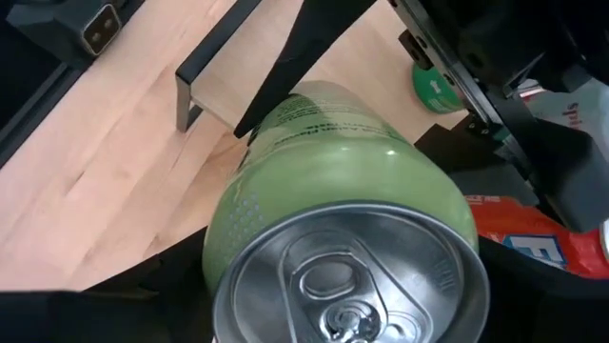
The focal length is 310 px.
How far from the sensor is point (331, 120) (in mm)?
82

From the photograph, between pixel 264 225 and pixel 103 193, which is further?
pixel 103 193

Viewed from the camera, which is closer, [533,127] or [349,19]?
[349,19]

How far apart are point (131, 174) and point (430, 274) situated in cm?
32.7

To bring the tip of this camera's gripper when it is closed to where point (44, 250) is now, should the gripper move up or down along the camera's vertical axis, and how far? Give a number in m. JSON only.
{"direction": "down", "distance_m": 0.054}

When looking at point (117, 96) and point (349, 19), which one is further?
point (117, 96)

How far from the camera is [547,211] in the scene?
12.7cm

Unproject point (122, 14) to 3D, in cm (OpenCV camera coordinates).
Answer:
(-18.5, -16.2, 31.1)

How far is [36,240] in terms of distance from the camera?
0.945 feet

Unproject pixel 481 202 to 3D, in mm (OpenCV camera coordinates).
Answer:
(139, 22, 238)

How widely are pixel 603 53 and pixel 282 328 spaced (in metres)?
0.12

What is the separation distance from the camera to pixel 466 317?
0.07m

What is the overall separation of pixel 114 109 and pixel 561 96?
0.40 m

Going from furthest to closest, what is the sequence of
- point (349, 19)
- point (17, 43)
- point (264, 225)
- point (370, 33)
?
point (17, 43), point (370, 33), point (349, 19), point (264, 225)

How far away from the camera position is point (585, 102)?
20.9 cm

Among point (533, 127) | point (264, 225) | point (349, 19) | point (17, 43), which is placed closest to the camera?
point (264, 225)

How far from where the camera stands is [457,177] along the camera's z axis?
0.421 ft

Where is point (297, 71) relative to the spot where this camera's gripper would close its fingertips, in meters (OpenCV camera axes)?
(-0.013, -0.055, 0.002)

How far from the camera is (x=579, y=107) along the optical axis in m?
0.21

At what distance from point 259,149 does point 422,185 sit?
4.1 centimetres

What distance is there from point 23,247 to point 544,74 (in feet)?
1.32

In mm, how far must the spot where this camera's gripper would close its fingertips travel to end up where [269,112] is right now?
49

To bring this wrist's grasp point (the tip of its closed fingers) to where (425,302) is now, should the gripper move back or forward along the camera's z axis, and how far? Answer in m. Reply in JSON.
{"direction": "back", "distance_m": 0.038}

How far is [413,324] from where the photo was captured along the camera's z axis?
72 millimetres

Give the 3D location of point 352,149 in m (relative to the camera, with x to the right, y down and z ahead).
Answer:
(0.010, -0.005, 0.065)

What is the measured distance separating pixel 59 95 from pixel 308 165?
1.138ft

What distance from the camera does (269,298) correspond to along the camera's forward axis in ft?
0.23
